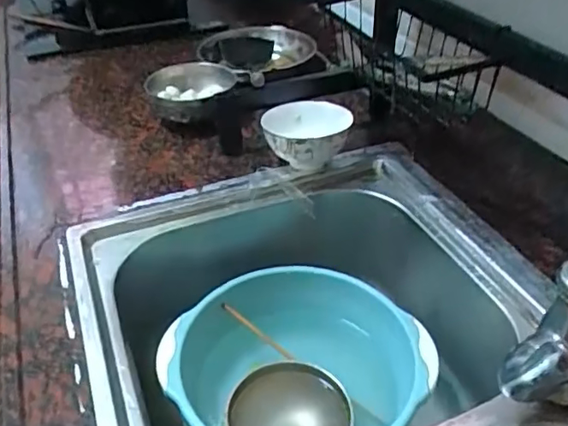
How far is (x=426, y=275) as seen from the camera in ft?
2.690

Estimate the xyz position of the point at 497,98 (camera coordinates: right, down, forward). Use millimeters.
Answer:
(246, -131, 651)

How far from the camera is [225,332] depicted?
0.741 m

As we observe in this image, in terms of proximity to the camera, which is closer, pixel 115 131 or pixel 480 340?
pixel 480 340

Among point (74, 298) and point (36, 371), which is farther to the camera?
point (74, 298)

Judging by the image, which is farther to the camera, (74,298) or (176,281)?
(176,281)

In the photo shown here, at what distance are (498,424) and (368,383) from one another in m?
0.283

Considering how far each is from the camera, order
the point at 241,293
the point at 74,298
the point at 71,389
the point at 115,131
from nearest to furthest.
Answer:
the point at 71,389 → the point at 74,298 → the point at 241,293 → the point at 115,131

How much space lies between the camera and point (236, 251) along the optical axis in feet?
2.566

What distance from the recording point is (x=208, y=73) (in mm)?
965

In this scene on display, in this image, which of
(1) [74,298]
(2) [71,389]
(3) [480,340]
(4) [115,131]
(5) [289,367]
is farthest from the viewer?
(4) [115,131]

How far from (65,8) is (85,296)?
46.14 inches

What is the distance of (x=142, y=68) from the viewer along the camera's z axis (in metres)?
1.223

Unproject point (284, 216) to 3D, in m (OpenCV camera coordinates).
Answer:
(0.001, 0.005, 0.762)

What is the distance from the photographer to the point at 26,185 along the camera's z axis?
806mm

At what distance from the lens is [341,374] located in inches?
29.88

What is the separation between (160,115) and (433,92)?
465 mm

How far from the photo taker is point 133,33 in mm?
1356

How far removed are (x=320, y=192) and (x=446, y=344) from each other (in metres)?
0.313

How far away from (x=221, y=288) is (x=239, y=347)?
0.081 metres

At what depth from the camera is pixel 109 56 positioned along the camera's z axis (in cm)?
125.8

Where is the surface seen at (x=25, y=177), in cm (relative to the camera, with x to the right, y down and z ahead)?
(-37.4, -5.1, 81.9)

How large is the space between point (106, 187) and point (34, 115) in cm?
30.3
